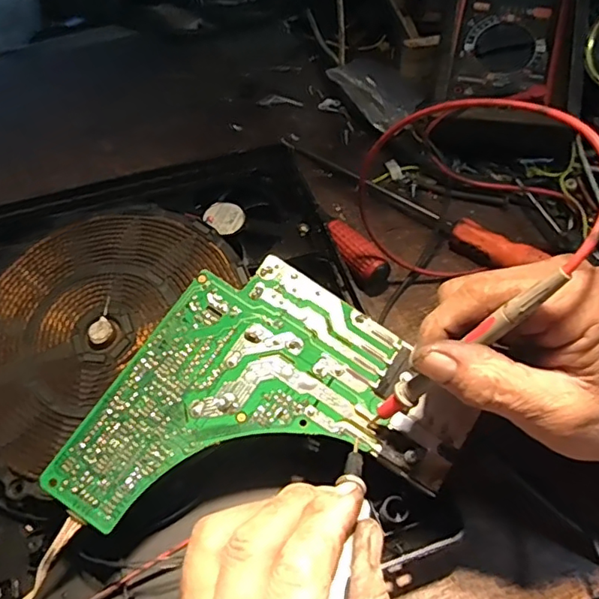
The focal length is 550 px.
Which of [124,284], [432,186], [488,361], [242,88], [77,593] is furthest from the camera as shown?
[242,88]

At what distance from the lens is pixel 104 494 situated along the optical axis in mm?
262

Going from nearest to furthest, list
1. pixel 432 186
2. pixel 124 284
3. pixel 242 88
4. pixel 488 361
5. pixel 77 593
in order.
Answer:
pixel 488 361 < pixel 77 593 < pixel 124 284 < pixel 432 186 < pixel 242 88

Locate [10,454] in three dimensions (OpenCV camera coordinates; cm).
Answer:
(-15.7, 8.4, 29.8)

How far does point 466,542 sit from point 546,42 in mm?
371

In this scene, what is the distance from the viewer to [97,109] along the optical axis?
1.636 feet

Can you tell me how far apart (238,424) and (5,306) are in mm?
173

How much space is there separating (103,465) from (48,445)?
5.3 centimetres

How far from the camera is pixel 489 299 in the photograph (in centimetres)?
21.9

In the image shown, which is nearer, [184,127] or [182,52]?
[184,127]

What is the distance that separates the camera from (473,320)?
0.224 metres

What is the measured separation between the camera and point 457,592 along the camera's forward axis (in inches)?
11.15

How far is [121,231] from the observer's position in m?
0.354

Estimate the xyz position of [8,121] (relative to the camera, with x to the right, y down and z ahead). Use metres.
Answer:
(-0.274, -0.167, 0.515)

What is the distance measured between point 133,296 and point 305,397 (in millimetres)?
127

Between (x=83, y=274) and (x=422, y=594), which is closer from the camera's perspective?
(x=422, y=594)

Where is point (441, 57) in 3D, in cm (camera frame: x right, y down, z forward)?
(11.2, -19.0, 43.1)

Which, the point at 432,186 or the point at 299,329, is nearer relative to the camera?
the point at 299,329

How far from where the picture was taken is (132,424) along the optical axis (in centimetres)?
27.3

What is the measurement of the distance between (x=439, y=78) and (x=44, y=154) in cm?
33.1

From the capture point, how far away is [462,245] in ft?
1.311

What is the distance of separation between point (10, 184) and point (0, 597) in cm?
30.4

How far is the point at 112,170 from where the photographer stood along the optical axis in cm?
44.5
